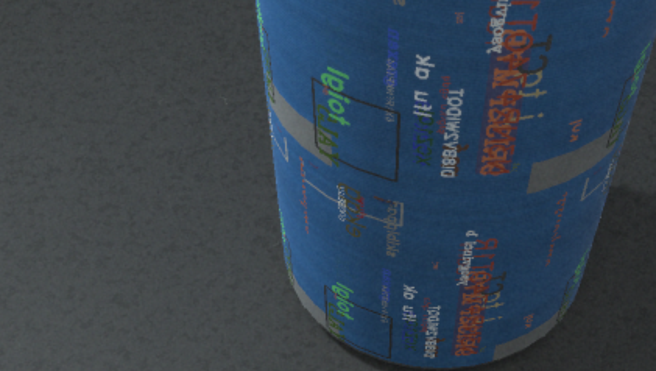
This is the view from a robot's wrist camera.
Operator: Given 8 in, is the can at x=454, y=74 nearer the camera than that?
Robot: yep
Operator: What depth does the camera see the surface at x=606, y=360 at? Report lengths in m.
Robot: Somewhere near 0.18 m.
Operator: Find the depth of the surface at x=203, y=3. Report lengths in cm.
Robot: Close to 29 cm.
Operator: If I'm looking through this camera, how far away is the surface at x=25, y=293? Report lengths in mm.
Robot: It's 201 mm away.
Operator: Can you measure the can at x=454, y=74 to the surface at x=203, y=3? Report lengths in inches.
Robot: approx 7 in
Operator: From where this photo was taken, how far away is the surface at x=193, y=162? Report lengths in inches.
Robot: It's roughly 9 in from the lens.
